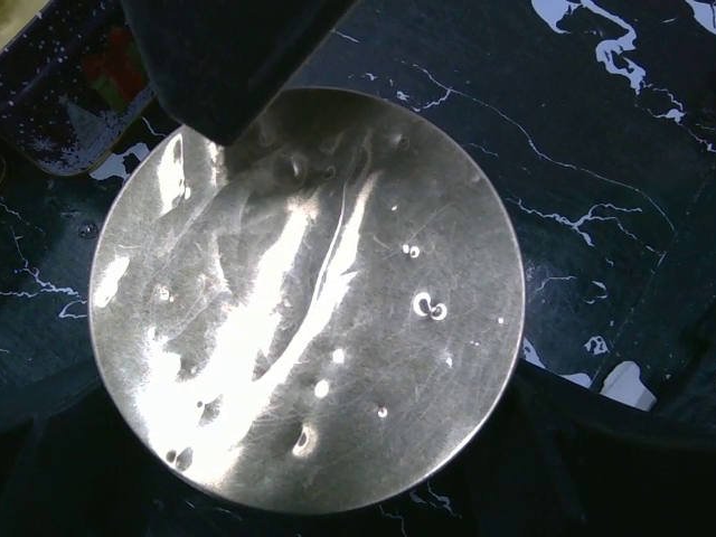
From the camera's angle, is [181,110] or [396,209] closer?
[181,110]

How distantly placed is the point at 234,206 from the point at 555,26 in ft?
0.516

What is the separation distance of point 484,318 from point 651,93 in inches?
5.71

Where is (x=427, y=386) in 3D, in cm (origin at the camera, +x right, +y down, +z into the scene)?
(1.2, 2.0, 8.3)

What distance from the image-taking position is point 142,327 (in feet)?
0.275

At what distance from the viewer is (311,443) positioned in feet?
0.263

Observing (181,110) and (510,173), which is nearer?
(181,110)

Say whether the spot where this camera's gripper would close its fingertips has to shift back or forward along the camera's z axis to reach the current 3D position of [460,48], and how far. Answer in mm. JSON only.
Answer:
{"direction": "forward", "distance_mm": 33}

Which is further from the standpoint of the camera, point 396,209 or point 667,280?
point 667,280

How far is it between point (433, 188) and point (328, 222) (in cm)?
2.1

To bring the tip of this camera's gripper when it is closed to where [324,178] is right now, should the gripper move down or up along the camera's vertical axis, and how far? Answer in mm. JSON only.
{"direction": "up", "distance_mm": 37}

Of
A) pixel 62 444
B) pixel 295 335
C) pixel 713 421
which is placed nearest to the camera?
pixel 62 444

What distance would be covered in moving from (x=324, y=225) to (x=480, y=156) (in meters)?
0.099

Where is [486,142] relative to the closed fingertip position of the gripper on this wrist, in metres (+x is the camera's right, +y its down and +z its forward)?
(0.059, -0.063, 0.024)

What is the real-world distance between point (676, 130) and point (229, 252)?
17.0 cm

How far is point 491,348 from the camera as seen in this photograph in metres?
0.086

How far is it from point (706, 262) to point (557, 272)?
5.3 cm

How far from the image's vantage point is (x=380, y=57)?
0.178 meters

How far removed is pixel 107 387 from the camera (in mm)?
82

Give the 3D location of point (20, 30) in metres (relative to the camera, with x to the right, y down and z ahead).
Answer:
(-0.082, -0.058, 0.110)

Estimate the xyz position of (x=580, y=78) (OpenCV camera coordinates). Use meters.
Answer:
(0.080, -0.069, 0.181)

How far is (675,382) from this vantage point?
0.538 feet

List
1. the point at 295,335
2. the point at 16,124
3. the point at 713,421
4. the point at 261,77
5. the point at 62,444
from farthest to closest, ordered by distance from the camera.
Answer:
the point at 713,421 > the point at 16,124 > the point at 295,335 > the point at 261,77 > the point at 62,444

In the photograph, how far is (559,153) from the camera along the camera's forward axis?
174 mm

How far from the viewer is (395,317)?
0.284ft

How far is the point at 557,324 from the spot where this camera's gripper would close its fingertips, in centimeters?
7.8

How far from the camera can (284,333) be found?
0.085 m
